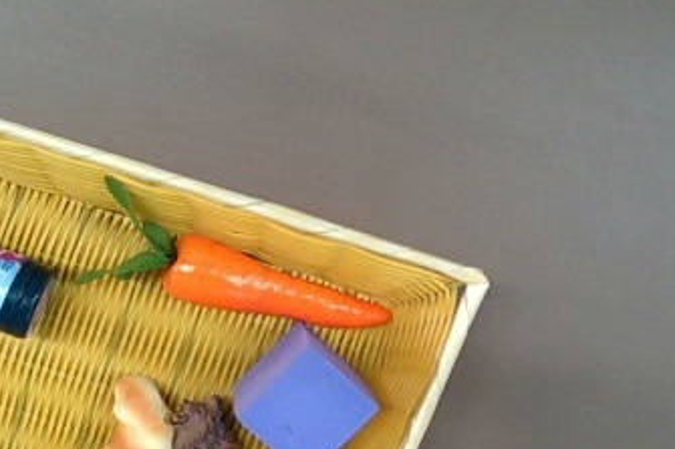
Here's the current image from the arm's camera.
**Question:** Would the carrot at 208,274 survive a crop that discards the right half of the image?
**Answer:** Yes

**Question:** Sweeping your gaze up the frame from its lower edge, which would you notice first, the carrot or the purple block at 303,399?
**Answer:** The purple block

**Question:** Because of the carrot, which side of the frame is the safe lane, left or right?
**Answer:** Right

